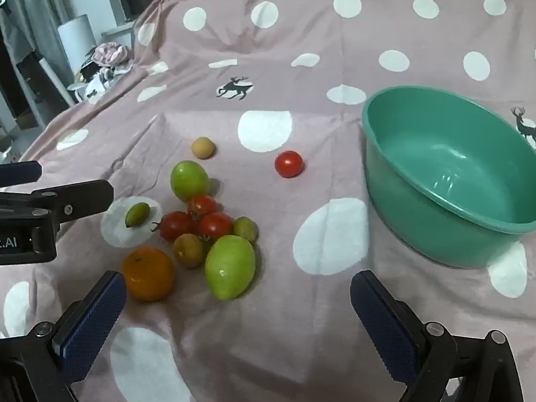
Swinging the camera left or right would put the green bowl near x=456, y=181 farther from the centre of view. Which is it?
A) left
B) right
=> A
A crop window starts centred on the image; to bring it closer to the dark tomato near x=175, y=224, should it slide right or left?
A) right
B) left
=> B
